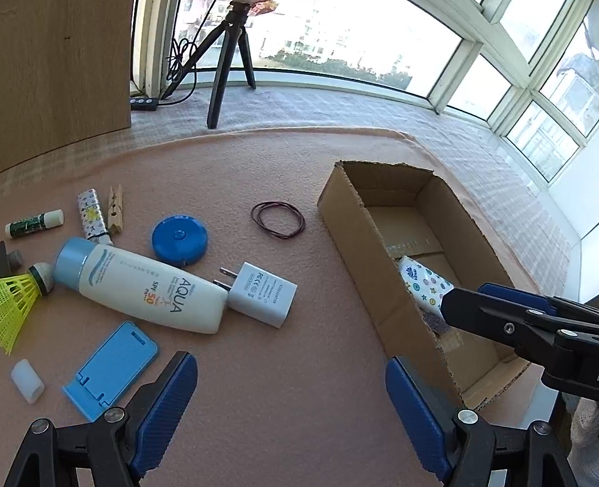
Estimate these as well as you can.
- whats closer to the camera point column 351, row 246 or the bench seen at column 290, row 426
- the bench seen at column 290, row 426
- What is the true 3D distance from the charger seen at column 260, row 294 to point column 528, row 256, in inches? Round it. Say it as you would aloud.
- twenty-four inches
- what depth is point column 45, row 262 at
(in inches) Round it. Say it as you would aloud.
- seven inches
